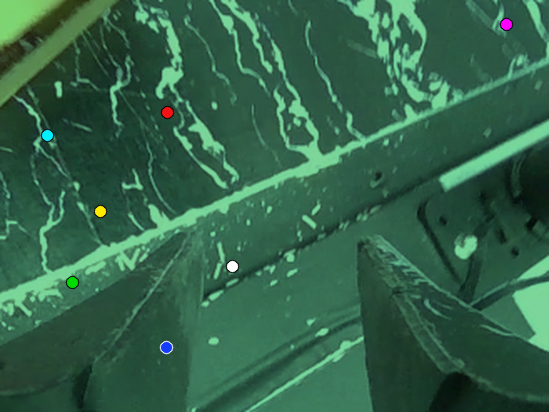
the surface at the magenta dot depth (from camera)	505 mm.
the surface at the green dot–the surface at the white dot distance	89 mm.
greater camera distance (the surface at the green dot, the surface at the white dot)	The surface at the white dot.
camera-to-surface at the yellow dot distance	334 mm.
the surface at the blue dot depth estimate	112 mm.
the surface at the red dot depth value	365 mm.
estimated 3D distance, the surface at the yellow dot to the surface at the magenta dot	354 mm.
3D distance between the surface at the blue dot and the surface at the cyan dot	250 mm.
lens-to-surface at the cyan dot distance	335 mm.
